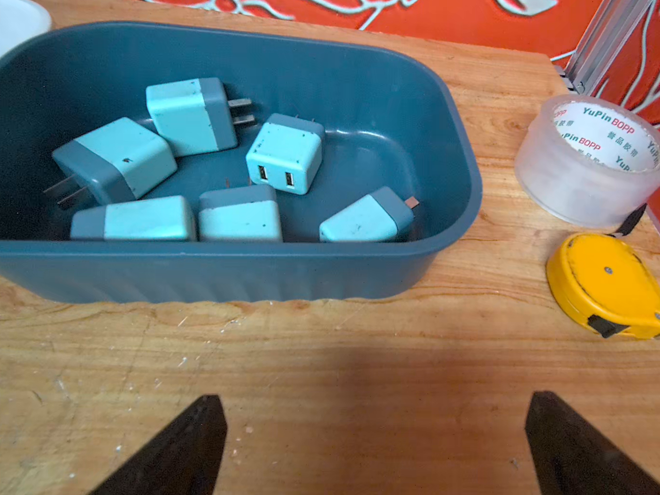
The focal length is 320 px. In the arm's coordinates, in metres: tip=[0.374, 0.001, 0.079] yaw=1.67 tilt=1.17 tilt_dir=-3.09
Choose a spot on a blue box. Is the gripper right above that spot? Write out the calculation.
Blue box: at (204, 275)
Going straight down, the gripper lands at: (359, 448)
Gap right in the picture ≈ -0.075 m
Gap up in the picture ≈ 0.054 m
Picture right, in the arm's axes = (cos(yaw), sin(yaw)) = (cos(1.67), sin(1.67)) = (-0.099, 0.995)
Picture up, in the arm's axes = (-sin(yaw), cos(yaw)) = (-0.995, -0.099)
Move = gap right * picture right + gap up * picture up = -0.075 * (-0.099, 0.995) + 0.054 * (-0.995, -0.099) = (-0.046, -0.080) m
Target = tip + move = (0.374, 0.001) + (-0.046, -0.080) = (0.328, -0.079) m
Distance to move = sqrt((-0.046)^2 + (-0.080)^2) = 0.092 m
Lined up (within 0.02 m)? 0.092 >= 0.02, so no
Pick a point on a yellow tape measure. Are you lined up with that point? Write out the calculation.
Yellow tape measure: at (608, 290)
Going straight down, the gripper lands at: (359, 448)
Gap right in the picture ≈ 0.140 m
Gap up in the picture ≈ 0.073 m
Picture right, in the arm's axes = (cos(yaw), sin(yaw)) = (cos(1.67), sin(1.67)) = (-0.099, 0.995)
Picture up, in the arm's axes = (-sin(yaw), cos(yaw)) = (-0.995, -0.099)
Move = gap right * picture right + gap up * picture up = 0.140 * (-0.099, 0.995) + 0.073 * (-0.995, -0.099) = (-0.086, 0.132) m
Target = tip + move = (0.374, 0.001) + (-0.086, 0.132) = (0.288, 0.133) m
Distance to move = sqrt((-0.086)^2 + 0.132^2) = 0.158 m
Lined up (within 0.02 m)? 0.158 >= 0.02, so no
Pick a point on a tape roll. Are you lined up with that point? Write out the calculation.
Tape roll: at (592, 165)
Going straight down, the gripper lands at: (359, 448)
Gap right in the picture ≈ 0.146 m
Gap up in the picture ≈ 0.147 m
Picture right, in the arm's axes = (cos(yaw), sin(yaw)) = (cos(1.67), sin(1.67)) = (-0.099, 0.995)
Picture up, in the arm's axes = (-sin(yaw), cos(yaw)) = (-0.995, -0.099)
Move = gap right * picture right + gap up * picture up = 0.146 * (-0.099, 0.995) + 0.147 * (-0.995, -0.099) = (-0.161, 0.131) m
Target = tip + move = (0.374, 0.001) + (-0.161, 0.131) = (0.213, 0.132) m
Distance to move = sqrt((-0.161)^2 + 0.131^2) = 0.208 m
Lined up (within 0.02 m)? 0.208 >= 0.02, so no
